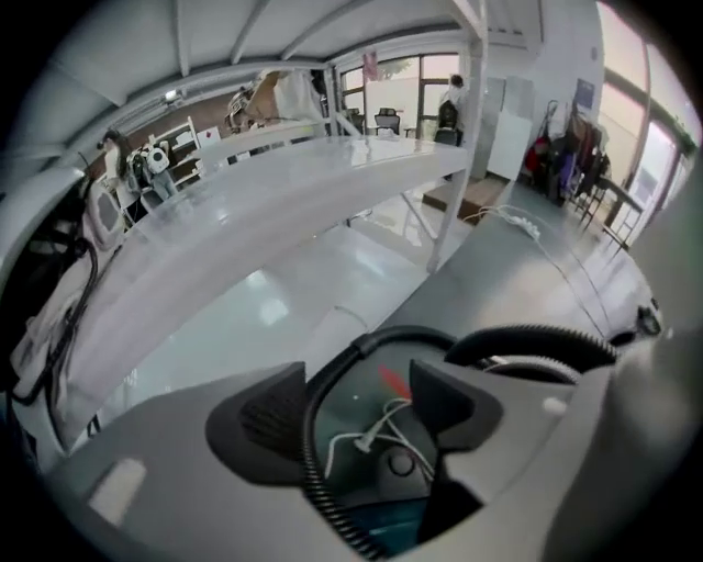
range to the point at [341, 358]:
295 mm
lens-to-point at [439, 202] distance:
1481 mm
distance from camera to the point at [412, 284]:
648 mm
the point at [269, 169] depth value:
209 mm
